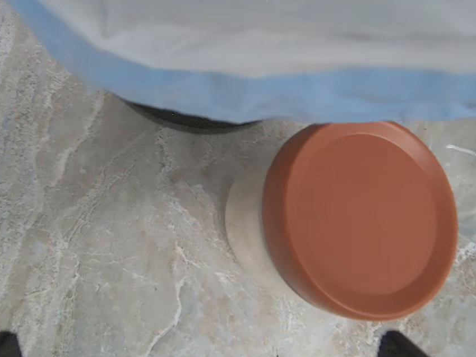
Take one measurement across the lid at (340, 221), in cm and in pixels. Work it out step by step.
True size ≈ 8.7 cm
Edge pixels: (263, 224), (456, 218)
Size in pixels = √((456 - 263)² + (224 - 218)²) = 193 px
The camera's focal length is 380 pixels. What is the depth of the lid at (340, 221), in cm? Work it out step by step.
Depth = focal length · true size / size in pixels = 380 · 8.7 / 193 = 17.1 cm
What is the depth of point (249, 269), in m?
0.249
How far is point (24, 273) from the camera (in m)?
0.235
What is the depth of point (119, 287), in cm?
24.1
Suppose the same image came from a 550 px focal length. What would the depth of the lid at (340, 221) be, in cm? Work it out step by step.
Depth = focal length · true size / size in pixels = 550 · 8.7 / 193 = 24.8 cm
